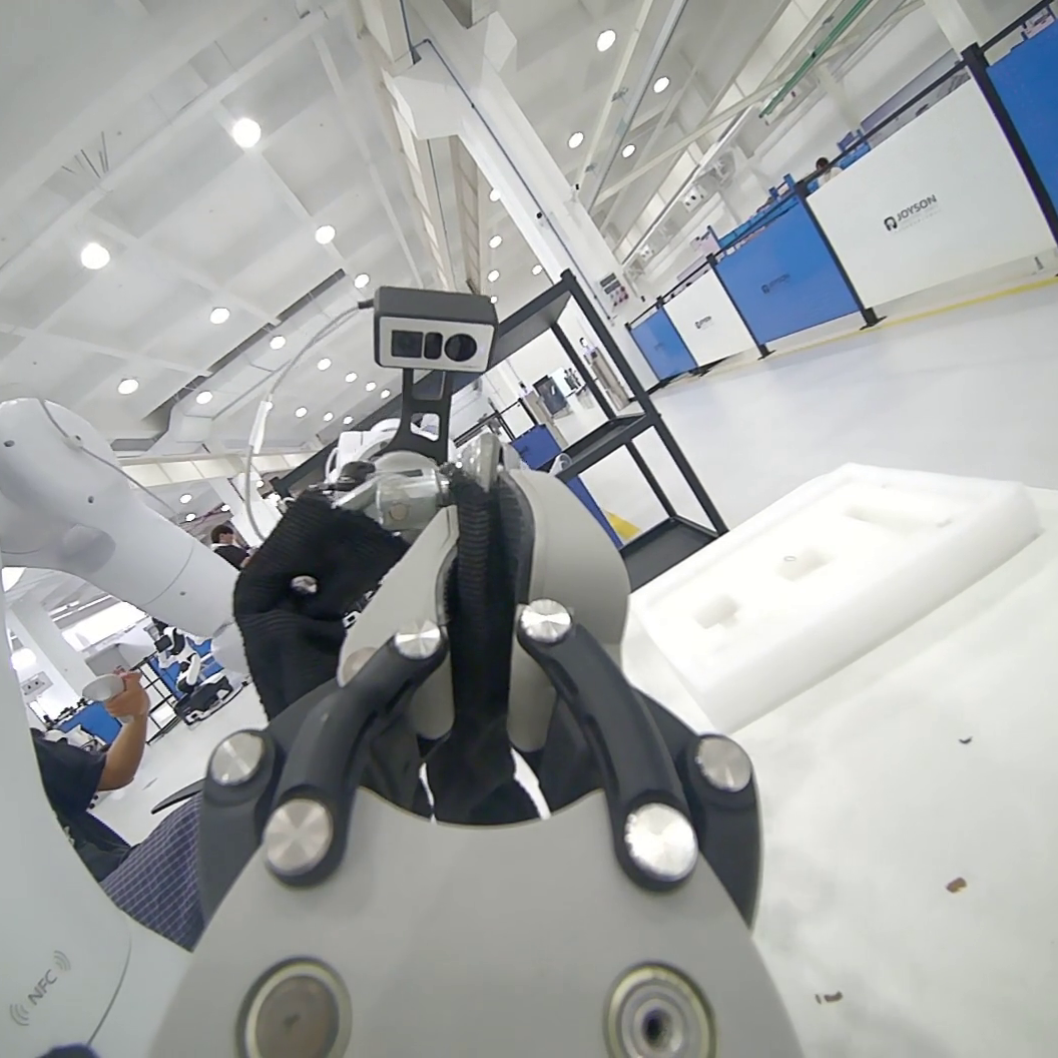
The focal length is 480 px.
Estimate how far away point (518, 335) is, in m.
0.987
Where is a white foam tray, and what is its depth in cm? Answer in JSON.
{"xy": [864, 549], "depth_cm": 40.7}
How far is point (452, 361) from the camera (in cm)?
27.0
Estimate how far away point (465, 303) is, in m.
0.261
